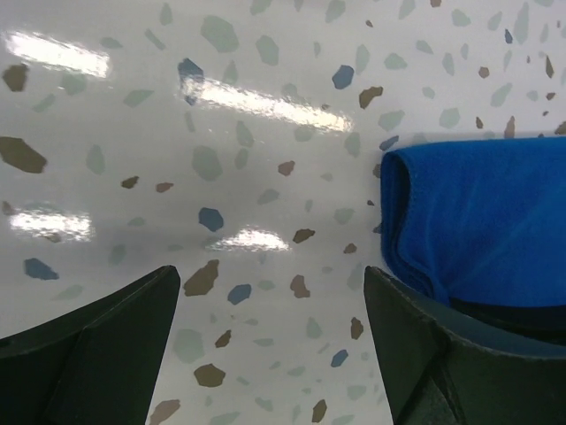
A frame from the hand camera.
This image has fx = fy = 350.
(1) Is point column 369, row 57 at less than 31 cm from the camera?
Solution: Yes
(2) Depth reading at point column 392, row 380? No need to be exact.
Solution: 11 cm from the camera.
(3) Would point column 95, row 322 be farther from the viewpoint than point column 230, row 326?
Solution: No
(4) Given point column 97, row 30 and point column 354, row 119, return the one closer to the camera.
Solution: The closer one is point column 97, row 30.
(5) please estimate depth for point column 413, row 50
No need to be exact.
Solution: 22 cm, roughly.
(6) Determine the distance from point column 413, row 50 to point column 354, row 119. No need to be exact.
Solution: Approximately 6 cm.
